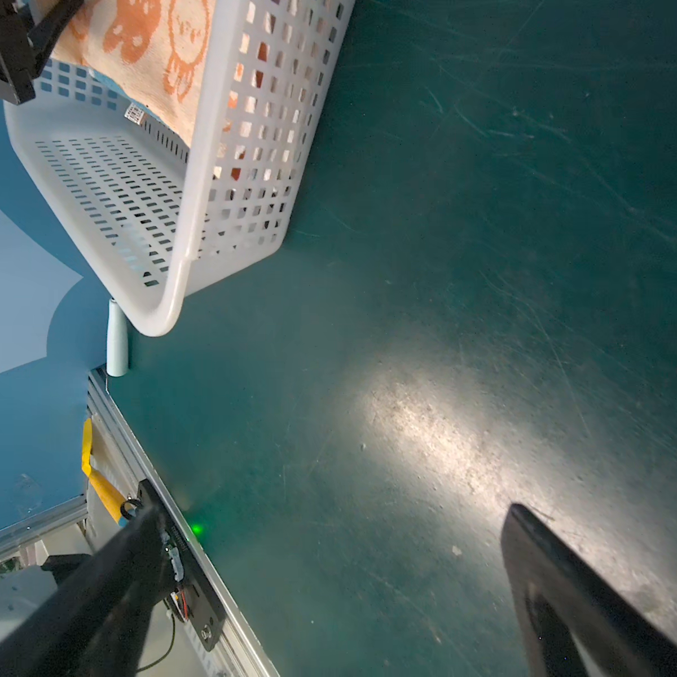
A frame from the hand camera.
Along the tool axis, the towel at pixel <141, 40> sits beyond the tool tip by 0.240 m.
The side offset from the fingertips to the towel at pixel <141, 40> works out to 0.117 m left.
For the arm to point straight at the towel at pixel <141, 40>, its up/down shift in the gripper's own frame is 0.126 m up.
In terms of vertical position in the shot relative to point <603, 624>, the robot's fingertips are further up.
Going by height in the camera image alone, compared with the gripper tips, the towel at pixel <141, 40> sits higher.
